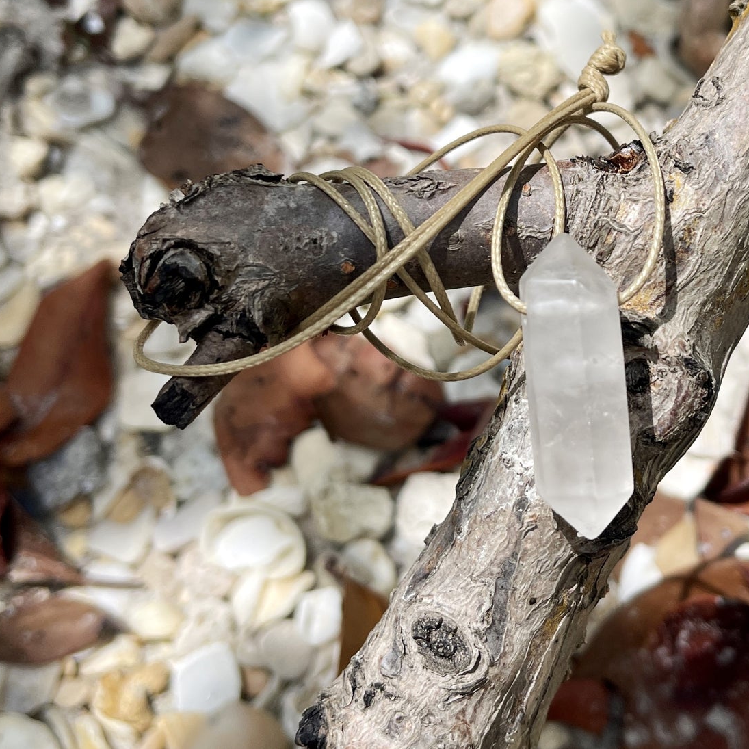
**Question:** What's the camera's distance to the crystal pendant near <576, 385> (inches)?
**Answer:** 5.1 in

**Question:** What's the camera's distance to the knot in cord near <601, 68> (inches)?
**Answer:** 6.2 in

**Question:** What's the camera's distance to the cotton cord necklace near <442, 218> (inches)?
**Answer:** 5.7 in

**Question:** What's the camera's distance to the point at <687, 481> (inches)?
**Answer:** 9.2 in

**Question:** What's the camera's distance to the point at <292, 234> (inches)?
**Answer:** 5.7 in

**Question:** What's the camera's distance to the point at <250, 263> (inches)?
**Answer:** 5.6 in

